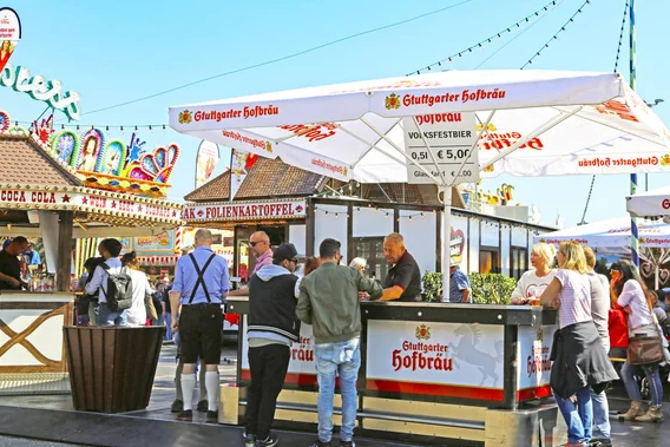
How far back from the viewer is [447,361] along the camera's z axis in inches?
267

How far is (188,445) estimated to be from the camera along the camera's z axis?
697 centimetres

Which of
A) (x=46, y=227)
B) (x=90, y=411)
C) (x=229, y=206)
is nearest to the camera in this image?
(x=90, y=411)

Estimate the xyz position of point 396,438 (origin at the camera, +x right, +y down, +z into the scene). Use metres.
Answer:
(0.51, 1.77, 6.94)

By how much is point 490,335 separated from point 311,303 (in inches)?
56.1

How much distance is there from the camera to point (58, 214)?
10.9 meters

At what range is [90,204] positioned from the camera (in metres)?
10.4

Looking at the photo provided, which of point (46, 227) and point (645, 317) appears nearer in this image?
point (645, 317)

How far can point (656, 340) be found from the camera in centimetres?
863

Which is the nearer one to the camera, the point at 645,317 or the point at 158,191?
the point at 645,317

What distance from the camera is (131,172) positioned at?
74.5 feet

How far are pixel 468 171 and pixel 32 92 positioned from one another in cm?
1990

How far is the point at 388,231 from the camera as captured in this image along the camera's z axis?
20.7 metres

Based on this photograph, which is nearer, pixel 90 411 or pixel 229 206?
pixel 90 411

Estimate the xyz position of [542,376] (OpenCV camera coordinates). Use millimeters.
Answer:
(1723, 1276, 6992)

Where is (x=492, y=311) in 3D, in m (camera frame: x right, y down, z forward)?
(1.22, 0.68, 6.50)

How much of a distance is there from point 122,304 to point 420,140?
3.88m

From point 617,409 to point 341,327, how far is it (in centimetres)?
452

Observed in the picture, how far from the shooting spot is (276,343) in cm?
676

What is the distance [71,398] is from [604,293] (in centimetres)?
588

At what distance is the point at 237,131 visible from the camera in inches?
379

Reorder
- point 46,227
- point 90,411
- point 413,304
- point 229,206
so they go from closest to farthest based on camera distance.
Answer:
point 413,304 < point 90,411 < point 46,227 < point 229,206

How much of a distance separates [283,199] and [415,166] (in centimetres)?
1166
